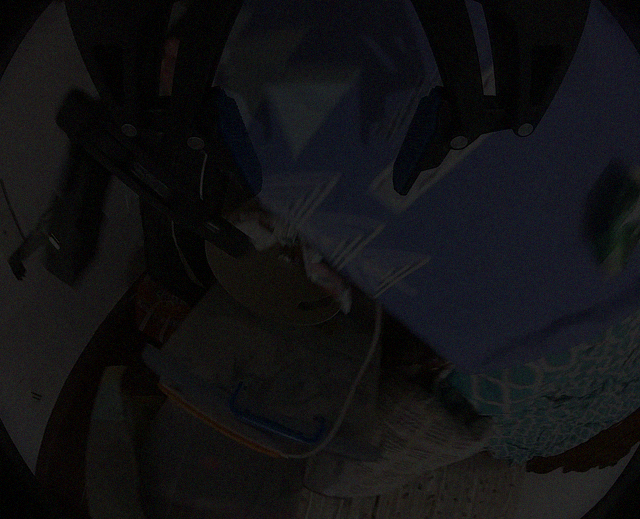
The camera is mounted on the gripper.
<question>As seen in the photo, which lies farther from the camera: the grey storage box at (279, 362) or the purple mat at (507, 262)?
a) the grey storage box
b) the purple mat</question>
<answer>a</answer>
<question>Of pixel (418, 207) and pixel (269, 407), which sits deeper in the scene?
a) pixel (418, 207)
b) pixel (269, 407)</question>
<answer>b</answer>
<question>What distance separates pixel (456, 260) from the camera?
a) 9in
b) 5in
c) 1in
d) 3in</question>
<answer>a</answer>
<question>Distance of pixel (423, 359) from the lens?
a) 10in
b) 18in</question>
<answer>b</answer>
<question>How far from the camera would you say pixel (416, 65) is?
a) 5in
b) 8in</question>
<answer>a</answer>
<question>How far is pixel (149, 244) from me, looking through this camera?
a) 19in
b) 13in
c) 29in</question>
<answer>c</answer>
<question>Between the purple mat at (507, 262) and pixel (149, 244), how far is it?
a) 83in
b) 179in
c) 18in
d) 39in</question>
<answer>d</answer>
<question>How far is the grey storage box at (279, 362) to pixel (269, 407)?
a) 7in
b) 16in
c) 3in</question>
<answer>c</answer>
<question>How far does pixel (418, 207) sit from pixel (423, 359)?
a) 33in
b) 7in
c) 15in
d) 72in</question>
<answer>c</answer>
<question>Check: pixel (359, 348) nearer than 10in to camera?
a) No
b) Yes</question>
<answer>a</answer>
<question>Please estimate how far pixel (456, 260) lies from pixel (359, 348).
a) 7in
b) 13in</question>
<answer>b</answer>
